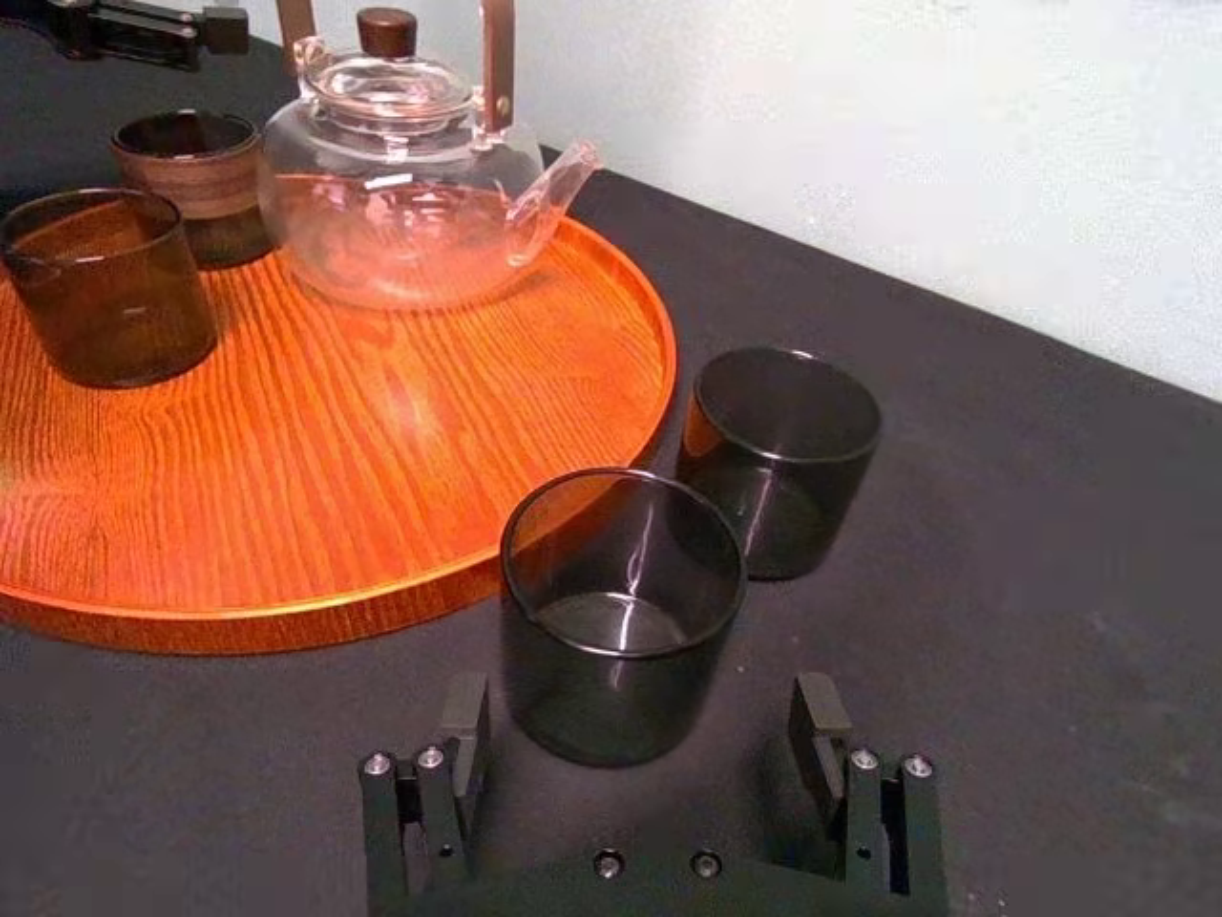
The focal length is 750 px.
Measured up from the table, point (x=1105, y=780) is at 0 millimetres.
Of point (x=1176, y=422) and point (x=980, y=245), point (x=1176, y=422) is lower.
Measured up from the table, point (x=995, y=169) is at 71 millimetres.
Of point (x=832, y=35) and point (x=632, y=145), point (x=632, y=145) is lower.
